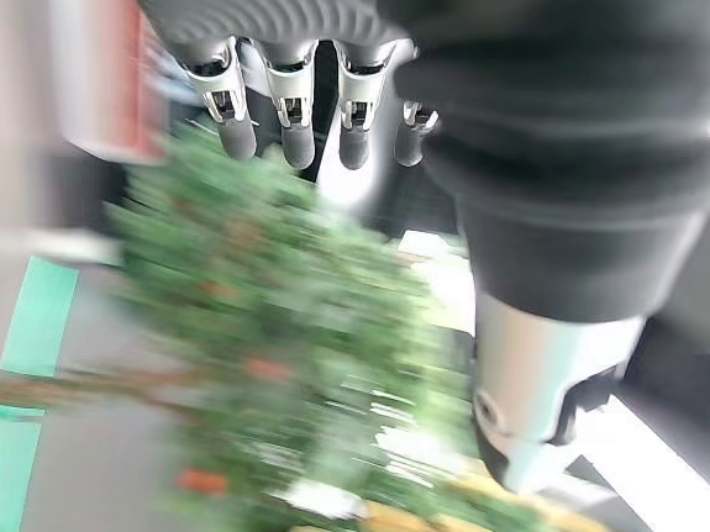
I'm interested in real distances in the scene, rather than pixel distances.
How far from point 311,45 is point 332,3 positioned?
8.4 centimetres

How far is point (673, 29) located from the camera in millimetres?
42

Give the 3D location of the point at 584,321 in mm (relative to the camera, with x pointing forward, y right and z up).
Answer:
(63, 37, -9)

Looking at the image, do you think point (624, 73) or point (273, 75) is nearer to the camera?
point (624, 73)

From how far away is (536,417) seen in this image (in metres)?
0.08

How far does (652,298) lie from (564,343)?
1.4cm

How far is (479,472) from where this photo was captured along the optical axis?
0.23 meters

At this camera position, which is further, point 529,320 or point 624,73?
point 529,320

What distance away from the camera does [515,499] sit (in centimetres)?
22.7

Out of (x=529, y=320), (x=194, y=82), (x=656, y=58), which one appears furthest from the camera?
(x=194, y=82)

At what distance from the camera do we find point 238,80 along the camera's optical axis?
141 mm

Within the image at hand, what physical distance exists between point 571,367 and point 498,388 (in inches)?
0.59

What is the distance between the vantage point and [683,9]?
41 millimetres

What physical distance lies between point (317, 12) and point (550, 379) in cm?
7.7

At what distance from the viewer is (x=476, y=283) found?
7.3cm

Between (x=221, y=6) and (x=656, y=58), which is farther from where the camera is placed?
(x=221, y=6)

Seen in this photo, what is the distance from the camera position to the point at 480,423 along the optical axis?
86 mm

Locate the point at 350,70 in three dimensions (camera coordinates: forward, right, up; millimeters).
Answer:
(146, -2, 72)

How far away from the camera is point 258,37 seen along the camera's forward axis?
8.0cm

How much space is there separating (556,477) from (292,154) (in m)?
0.16

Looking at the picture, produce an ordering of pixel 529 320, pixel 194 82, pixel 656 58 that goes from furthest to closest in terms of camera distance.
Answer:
pixel 194 82, pixel 529 320, pixel 656 58

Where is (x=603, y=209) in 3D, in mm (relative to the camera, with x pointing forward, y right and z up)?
(52, 32, 7)

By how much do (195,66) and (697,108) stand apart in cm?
12.2
